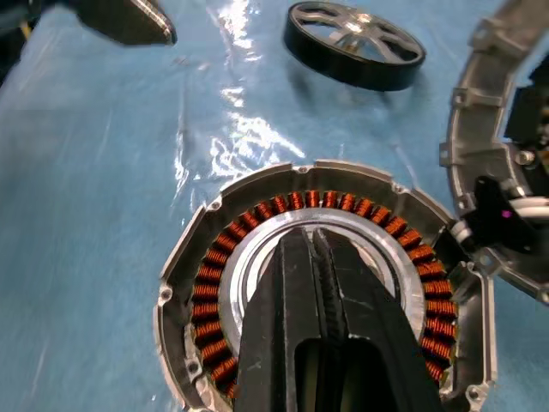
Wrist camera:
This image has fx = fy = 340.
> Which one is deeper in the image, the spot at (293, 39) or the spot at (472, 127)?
spot at (293, 39)
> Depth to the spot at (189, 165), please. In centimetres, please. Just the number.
17.5
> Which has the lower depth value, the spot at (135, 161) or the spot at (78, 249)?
spot at (78, 249)
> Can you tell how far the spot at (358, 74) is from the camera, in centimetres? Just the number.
16.7
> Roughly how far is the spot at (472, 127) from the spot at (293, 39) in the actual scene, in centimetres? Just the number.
10.8
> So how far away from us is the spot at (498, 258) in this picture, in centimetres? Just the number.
9.8
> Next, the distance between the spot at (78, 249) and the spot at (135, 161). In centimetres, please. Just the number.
5.4
